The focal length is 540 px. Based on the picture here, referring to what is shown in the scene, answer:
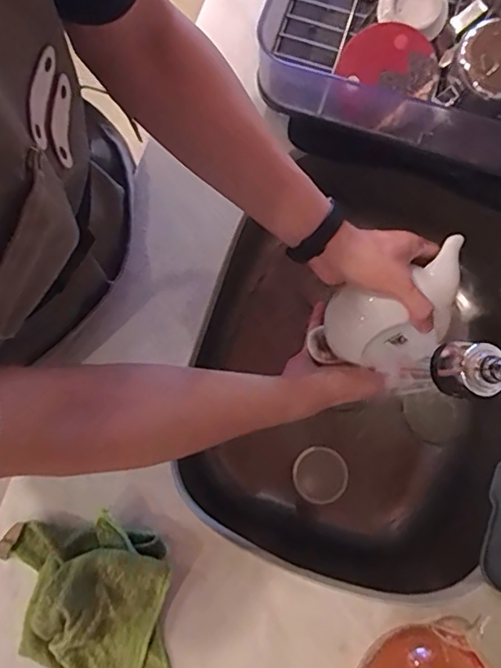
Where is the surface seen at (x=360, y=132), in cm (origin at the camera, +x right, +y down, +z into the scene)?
(11.6, -21.5, 56.5)

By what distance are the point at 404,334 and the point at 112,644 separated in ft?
1.31

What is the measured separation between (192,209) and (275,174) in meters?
0.15

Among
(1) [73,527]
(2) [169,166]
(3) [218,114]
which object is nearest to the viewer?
(3) [218,114]

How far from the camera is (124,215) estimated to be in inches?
19.78

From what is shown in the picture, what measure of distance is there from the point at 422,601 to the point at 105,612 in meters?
0.29

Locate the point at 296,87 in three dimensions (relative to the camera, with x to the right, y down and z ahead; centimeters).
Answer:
(4.8, -26.0, 55.7)

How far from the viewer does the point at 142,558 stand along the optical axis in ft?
1.69

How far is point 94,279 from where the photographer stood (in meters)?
0.48

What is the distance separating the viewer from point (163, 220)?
588 millimetres

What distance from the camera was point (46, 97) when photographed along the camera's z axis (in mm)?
323

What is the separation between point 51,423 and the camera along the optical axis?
35.6 cm

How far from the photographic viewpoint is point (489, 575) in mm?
532

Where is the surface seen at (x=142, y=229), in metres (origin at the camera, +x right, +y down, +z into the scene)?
(-0.118, -0.115, 0.588)

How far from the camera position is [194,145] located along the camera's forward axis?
44.4 centimetres

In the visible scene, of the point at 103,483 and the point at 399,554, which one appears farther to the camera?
the point at 399,554

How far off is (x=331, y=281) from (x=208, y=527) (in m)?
0.27

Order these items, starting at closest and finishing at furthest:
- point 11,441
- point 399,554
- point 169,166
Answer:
point 11,441 < point 169,166 < point 399,554

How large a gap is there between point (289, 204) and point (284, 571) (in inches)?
13.81

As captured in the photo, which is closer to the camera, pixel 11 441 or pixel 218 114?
pixel 11 441

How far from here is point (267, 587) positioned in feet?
1.76

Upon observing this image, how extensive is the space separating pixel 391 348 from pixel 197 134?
28.8 centimetres

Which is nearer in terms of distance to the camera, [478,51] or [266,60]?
[478,51]
